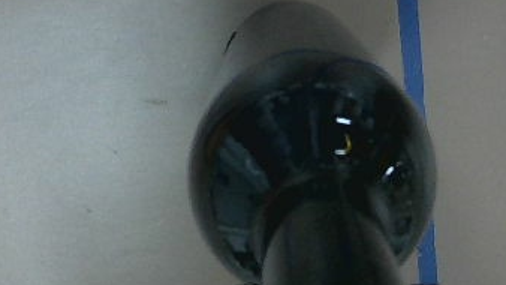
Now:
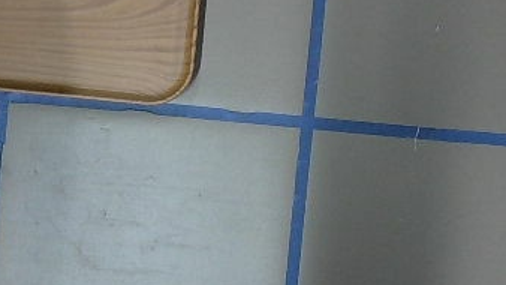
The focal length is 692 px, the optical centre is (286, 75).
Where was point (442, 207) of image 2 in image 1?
[155, 71]
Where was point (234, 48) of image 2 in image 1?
out of view
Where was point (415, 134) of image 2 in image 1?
out of view
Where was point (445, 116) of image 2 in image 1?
out of view
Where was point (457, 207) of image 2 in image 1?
[178, 66]
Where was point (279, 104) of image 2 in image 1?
out of view
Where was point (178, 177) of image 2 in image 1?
out of view
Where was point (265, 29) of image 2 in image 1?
out of view
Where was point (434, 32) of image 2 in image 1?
out of view
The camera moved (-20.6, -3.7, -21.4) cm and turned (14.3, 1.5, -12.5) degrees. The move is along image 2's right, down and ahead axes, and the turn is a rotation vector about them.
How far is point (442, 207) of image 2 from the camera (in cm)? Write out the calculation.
Same point in image 1: (155, 71)
Lens distortion: small
Without the rotation = (155, 71) rotated by (-14.3, -1.5, 12.5) degrees = (118, 214)
Shift in x = 118 - 442 = -324 px
Pixels from centre = 118 - 286 = -168 px
Depth = (focal length * move right - pixels from centre * move ahead) / shift = (692 * (-20.6) - (-168) * (-21.4)) / (-324) = (-14255.2 - 3595.2) / (-324) = -17850.4 / (-324) = 55.1 cm
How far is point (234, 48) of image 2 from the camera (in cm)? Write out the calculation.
Same point in image 1: out of view, so can't triangulate
Depth by eye ~ 55.1 cm
